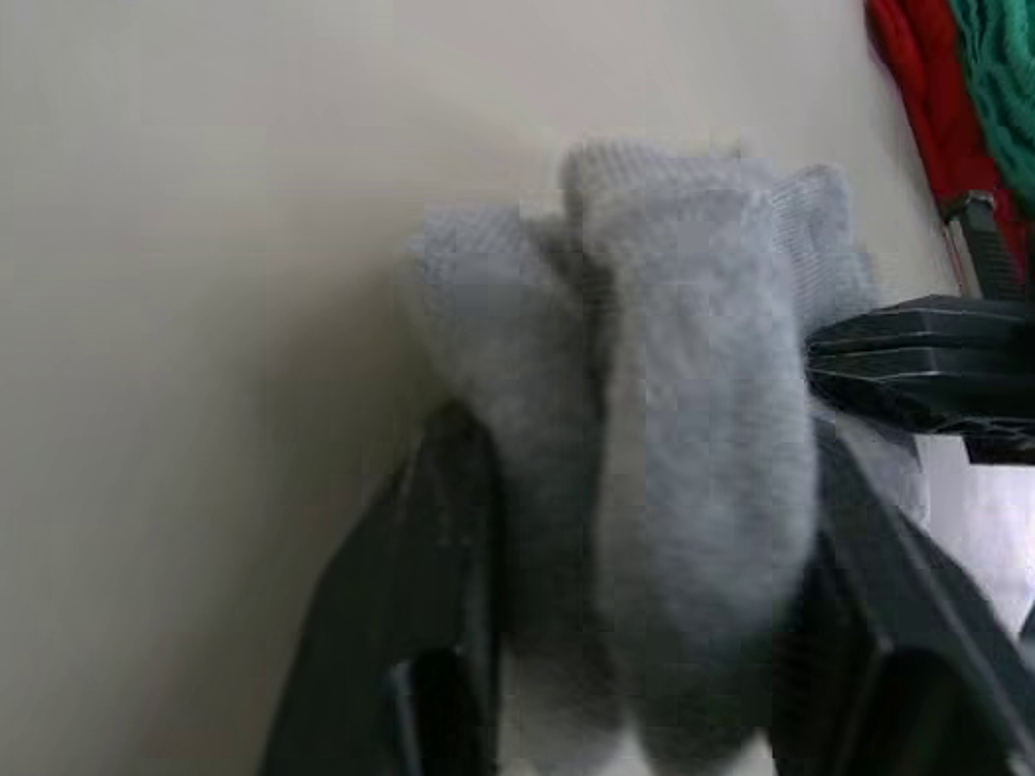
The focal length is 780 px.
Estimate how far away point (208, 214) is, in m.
0.088
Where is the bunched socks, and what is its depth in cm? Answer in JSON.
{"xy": [678, 447], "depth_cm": 6.3}
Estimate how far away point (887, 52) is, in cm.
32.4
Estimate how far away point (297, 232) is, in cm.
9.5
